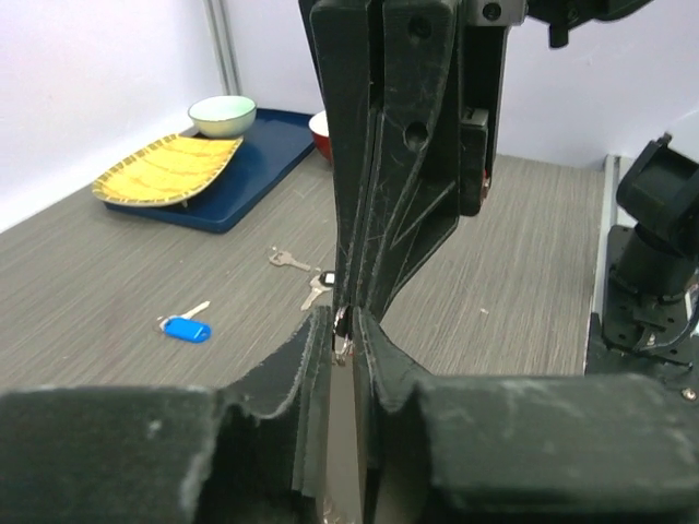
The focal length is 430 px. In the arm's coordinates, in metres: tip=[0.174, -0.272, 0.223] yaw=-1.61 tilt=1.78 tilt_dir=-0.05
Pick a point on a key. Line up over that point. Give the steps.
Key: pixel (282, 257)
Spot straight below the gripper: below the picture
Gap right in the picture ≈ -0.083 m
Gap up in the picture ≈ 0.294 m
Picture right, in the arm's axes = (cos(yaw), sin(yaw)) = (cos(-1.61), sin(-1.61)) = (-0.039, -0.999)
Picture up, in the arm's axes = (-sin(yaw), cos(yaw)) = (0.999, -0.039)
Move = gap right × picture right + gap up × picture up = -0.083 × (-0.039, -0.999) + 0.294 × (0.999, -0.039) = (0.297, 0.071) m
Goal = tip + move = (0.174, -0.272) + (0.297, 0.071) = (0.471, -0.201) m
Length of the move = √(0.297² + 0.071²) = 0.305 m
Lined up already (within 0.02 m)? 0.305 ≥ 0.02, so no
